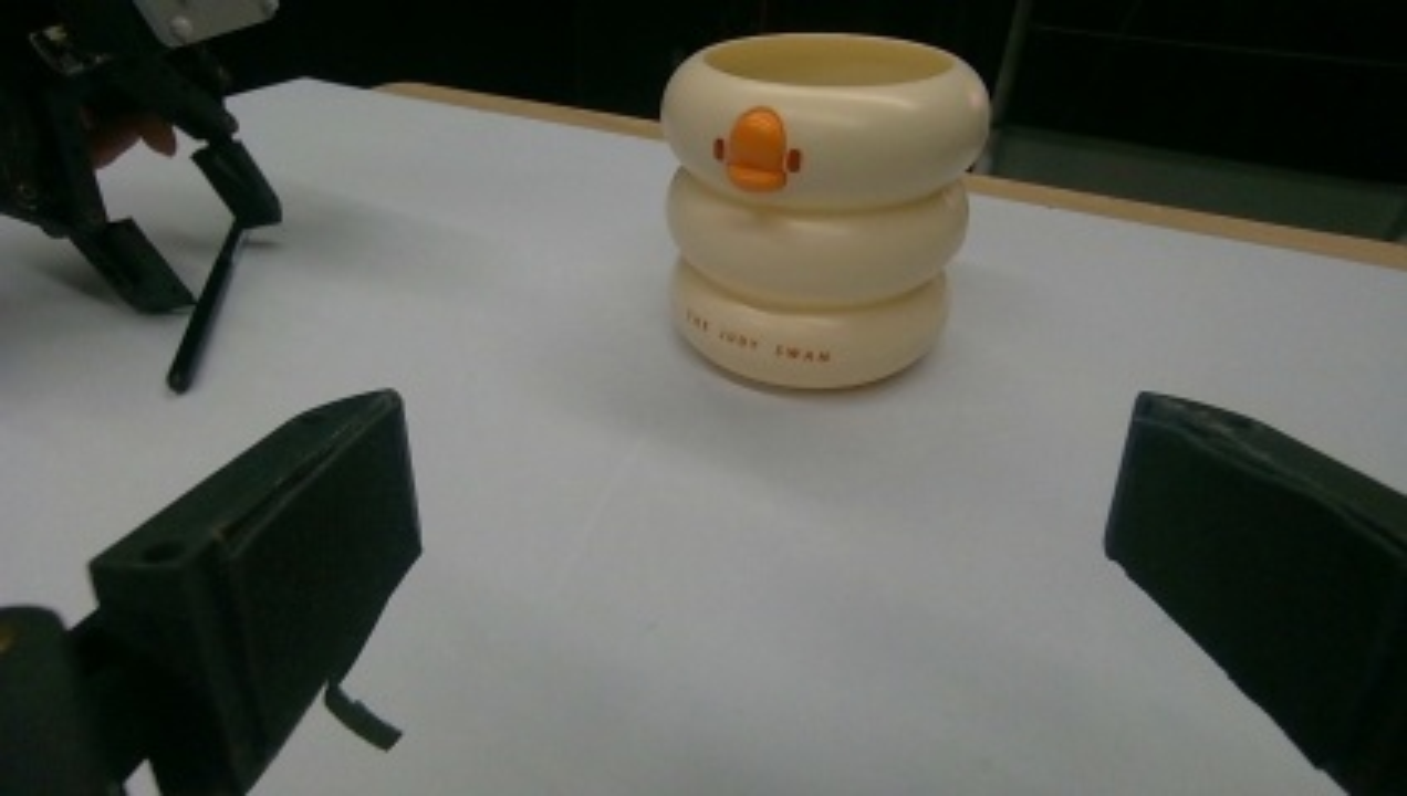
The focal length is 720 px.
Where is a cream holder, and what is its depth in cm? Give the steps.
Position in the image: (804, 257)
Edges: (676, 236), (958, 246)
Size in pixels = √((958 − 676)² + (246 − 236)²) = 282 px
Physical size ≈ 9.0 cm
Distance from the camera = focal length × physical size ÷ size in pixels = 720 × 9.0 ÷ 282 = 23.0 cm
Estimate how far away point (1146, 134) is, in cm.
141.3
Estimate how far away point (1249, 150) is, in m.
1.35
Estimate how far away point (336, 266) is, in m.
0.33
